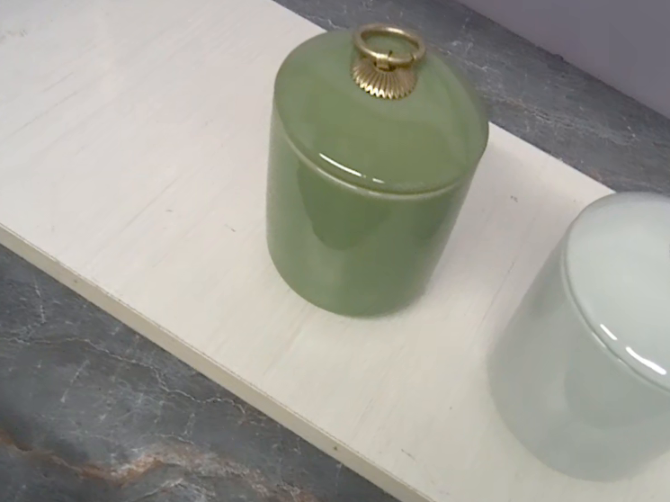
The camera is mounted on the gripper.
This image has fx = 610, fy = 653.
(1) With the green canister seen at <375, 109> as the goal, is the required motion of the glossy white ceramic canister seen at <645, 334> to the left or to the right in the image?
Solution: left
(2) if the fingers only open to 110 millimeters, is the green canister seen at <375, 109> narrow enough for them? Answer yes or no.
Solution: yes
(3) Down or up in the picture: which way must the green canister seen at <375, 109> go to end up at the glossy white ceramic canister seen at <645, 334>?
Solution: down
